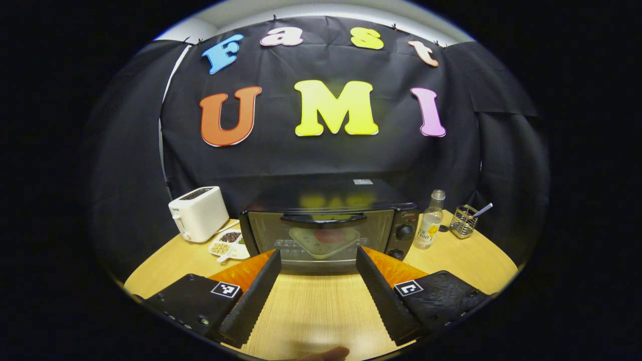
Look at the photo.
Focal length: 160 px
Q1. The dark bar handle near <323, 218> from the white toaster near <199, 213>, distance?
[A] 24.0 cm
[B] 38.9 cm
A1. [B] 38.9 cm

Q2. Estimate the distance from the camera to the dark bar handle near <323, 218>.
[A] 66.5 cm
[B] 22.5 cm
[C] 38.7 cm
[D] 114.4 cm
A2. [B] 22.5 cm

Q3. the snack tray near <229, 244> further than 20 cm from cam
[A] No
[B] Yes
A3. [B] Yes

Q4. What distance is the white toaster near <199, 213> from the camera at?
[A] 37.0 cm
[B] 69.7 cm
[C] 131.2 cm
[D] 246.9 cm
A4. [A] 37.0 cm

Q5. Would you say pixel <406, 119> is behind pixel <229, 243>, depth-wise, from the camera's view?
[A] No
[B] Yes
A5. [B] Yes

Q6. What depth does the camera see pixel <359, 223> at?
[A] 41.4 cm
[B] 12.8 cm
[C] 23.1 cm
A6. [C] 23.1 cm

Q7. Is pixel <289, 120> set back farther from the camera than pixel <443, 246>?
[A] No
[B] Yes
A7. [B] Yes

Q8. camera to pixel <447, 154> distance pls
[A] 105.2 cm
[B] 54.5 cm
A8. [B] 54.5 cm

